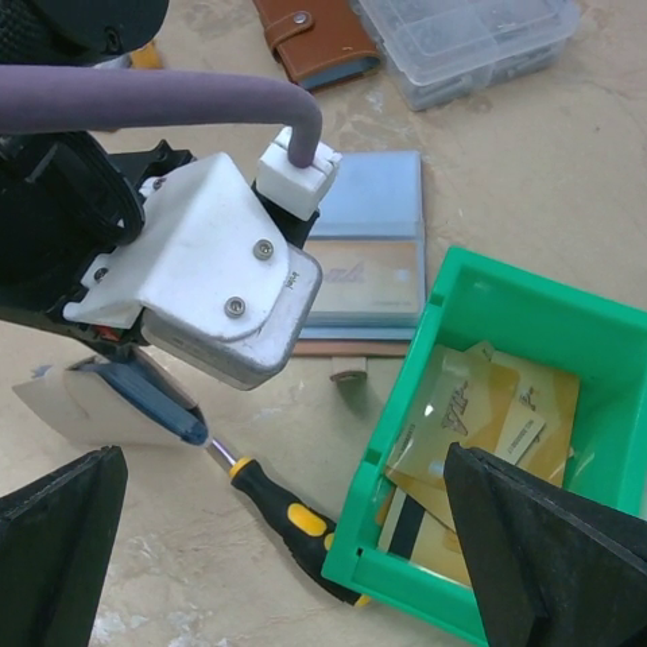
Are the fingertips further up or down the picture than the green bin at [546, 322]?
The fingertips are further down in the picture.

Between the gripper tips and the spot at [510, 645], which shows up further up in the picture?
The gripper tips are further up in the picture.

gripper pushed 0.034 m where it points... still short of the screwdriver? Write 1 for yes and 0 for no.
1

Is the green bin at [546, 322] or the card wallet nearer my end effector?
My pick is the green bin.

